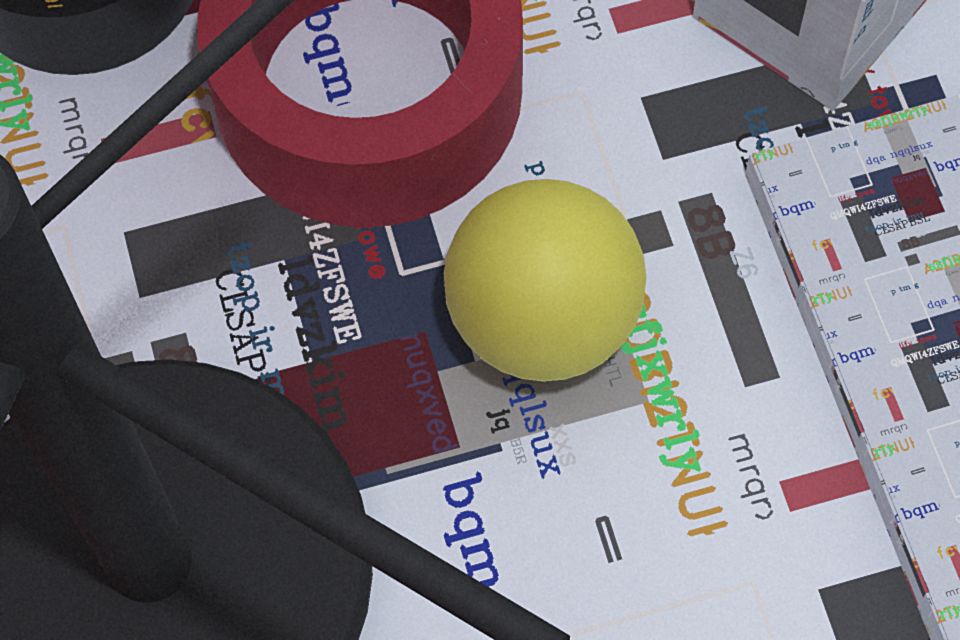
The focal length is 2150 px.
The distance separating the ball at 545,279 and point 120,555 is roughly 15.6 cm.
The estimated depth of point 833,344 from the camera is 71.6 cm.
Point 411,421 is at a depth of 72.4 cm.
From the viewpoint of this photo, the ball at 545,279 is 67.4 cm away.
